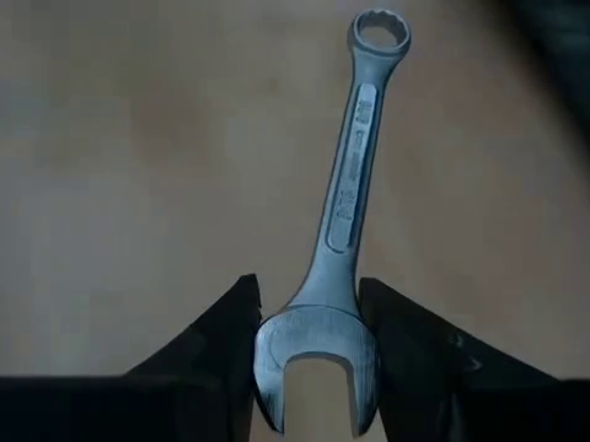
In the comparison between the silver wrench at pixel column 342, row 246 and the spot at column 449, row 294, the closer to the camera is the silver wrench at pixel column 342, row 246.
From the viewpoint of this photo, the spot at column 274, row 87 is 0.239 m away.
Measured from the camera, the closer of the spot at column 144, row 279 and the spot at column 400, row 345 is the spot at column 400, row 345.
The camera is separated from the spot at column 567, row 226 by 0.267 m.
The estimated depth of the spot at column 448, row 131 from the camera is 0.268 m.
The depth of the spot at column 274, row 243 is 0.202 m.
